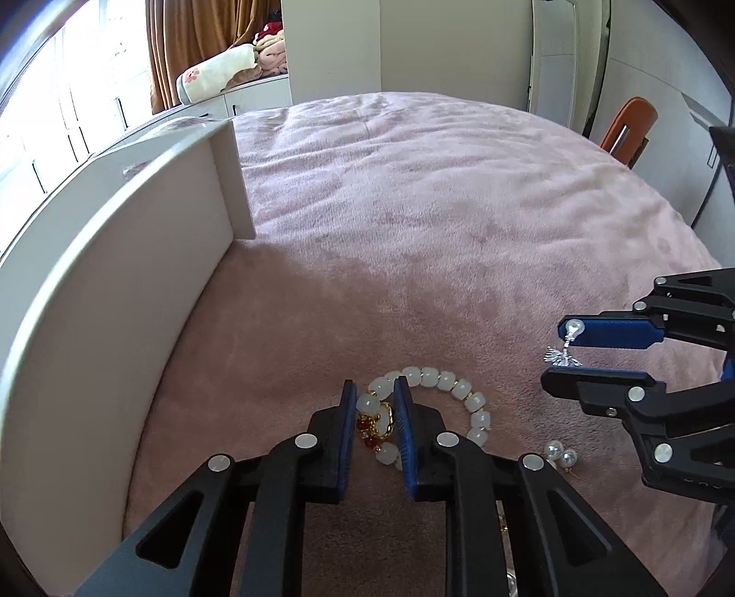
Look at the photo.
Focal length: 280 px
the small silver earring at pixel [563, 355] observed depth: 11.2 cm
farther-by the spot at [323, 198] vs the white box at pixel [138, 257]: 13.8 cm
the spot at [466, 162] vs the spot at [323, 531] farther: The spot at [466, 162]
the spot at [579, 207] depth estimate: 24.2 cm
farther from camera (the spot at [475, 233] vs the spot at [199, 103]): The spot at [199, 103]
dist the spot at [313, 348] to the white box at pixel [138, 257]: 10.6 cm
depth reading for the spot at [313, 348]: 15.1 cm
